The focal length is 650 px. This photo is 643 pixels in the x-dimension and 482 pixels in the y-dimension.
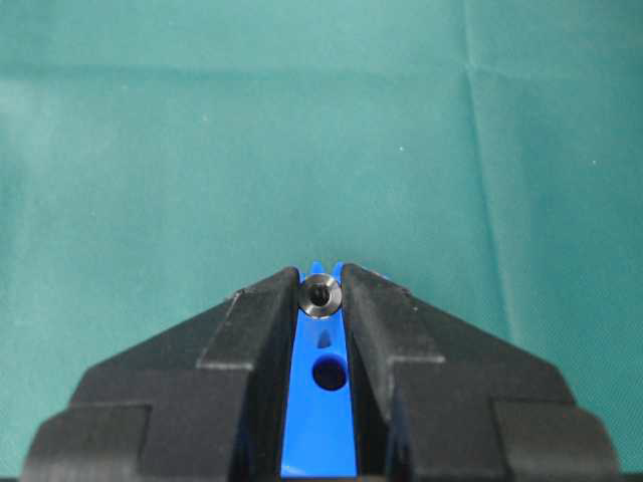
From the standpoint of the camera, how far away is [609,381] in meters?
0.266

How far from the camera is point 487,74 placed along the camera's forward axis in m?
0.303

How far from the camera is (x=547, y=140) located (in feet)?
0.969

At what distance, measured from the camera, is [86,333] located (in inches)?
10.35

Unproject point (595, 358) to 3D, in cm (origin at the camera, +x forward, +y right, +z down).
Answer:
(26.9, 11.4, 4.5)

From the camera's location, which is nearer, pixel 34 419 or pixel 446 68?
pixel 34 419

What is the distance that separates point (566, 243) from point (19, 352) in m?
0.231

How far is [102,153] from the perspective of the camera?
0.285 metres

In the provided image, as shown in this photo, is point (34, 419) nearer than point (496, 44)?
Yes

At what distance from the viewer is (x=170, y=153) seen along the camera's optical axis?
0.940 ft

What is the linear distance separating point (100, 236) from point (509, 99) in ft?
0.630

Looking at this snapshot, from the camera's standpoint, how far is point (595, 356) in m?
0.269

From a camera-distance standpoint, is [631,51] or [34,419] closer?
[34,419]

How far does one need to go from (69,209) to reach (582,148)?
0.745 feet

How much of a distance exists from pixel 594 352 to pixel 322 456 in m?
0.127

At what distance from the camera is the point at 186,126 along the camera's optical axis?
0.290m

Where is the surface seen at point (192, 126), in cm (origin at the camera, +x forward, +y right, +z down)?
(29.0, -5.5, -5.5)

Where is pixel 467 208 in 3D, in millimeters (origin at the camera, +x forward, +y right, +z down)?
(285, 66, -18)

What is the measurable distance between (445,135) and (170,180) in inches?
4.88

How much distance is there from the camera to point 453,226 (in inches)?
11.12

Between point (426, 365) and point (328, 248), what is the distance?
0.623 ft
